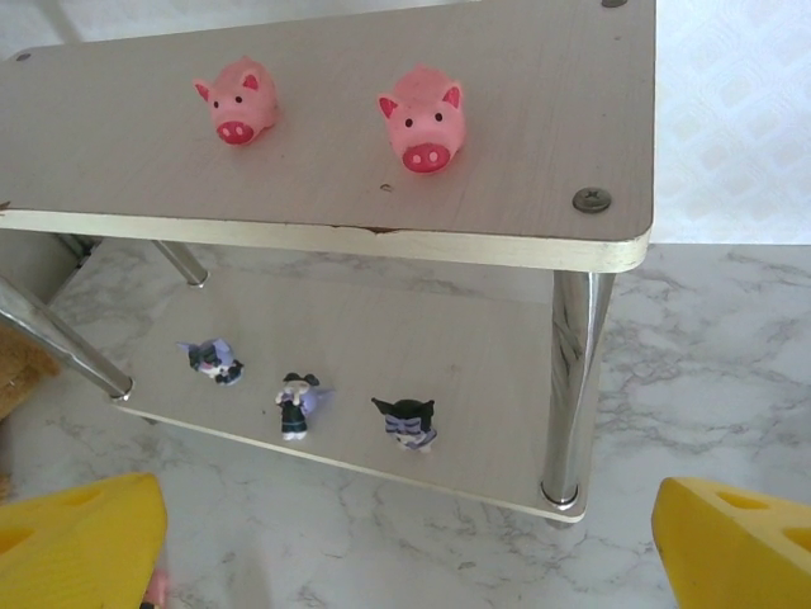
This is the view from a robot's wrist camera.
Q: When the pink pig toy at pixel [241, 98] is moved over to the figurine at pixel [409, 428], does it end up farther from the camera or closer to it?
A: farther
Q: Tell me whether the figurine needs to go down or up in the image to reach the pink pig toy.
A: up
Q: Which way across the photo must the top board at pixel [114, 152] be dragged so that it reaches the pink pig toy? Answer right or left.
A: right
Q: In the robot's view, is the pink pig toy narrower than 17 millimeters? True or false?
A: false
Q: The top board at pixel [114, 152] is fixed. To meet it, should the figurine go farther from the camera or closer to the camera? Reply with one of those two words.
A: closer
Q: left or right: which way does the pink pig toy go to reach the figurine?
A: right
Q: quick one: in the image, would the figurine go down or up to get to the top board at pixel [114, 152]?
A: up
